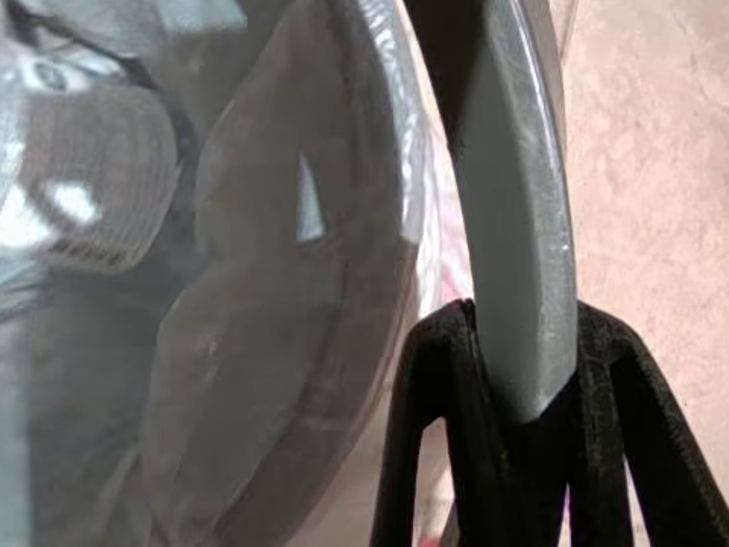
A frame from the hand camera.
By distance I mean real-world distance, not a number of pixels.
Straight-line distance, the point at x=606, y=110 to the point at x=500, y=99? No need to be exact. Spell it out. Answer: forty-two centimetres
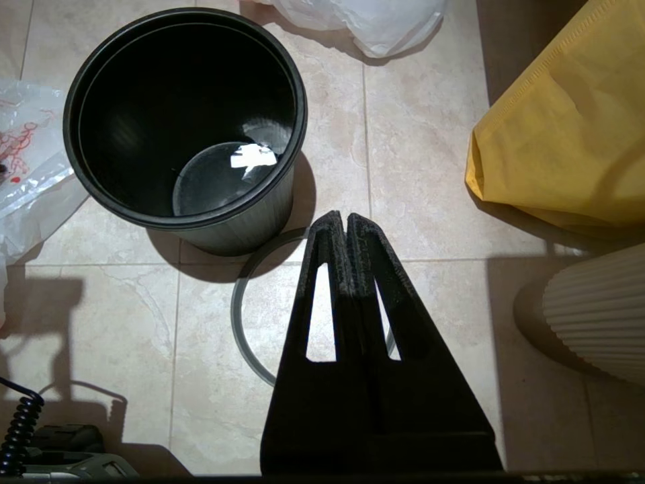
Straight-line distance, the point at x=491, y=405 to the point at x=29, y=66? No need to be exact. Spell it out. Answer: ninety-five centimetres
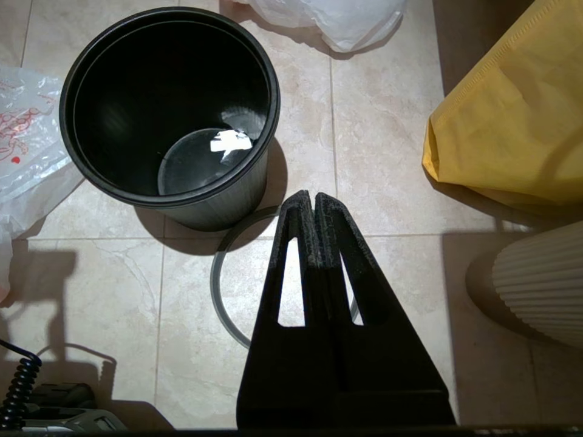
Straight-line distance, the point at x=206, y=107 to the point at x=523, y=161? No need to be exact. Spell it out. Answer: forty-nine centimetres
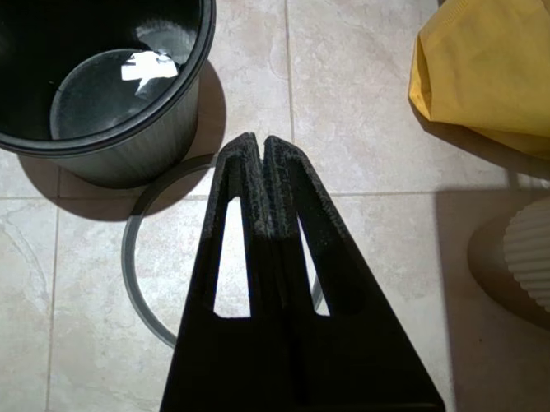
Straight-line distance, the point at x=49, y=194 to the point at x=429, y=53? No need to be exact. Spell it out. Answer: fifty-one centimetres
